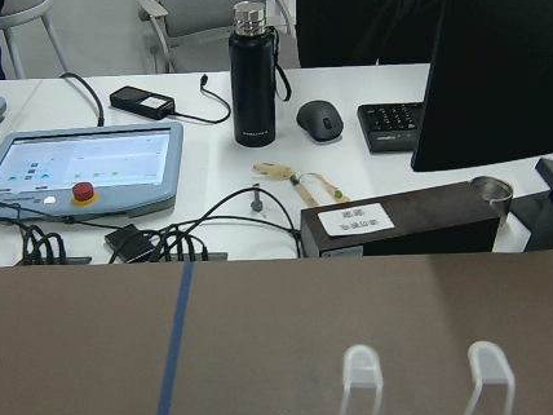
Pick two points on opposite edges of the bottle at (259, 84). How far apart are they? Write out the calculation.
Real size ≈ 22.8 cm
Edge pixels: (255, 3), (263, 145)
Size in pixels = √((263 - 255)² + (145 - 3)²) = 142 px
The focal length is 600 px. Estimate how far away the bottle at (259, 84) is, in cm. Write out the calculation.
Depth = focal length · real size / size in pixels = 600 · 22.8 / 142 = 96.3 cm
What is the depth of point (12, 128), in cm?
107.7
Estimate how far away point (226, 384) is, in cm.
49.3
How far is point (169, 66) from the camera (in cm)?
208.8
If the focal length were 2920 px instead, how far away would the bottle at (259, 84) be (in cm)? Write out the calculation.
Depth = focal length · real size / size in pixels = 2920 · 22.8 / 142 = 468.8 cm
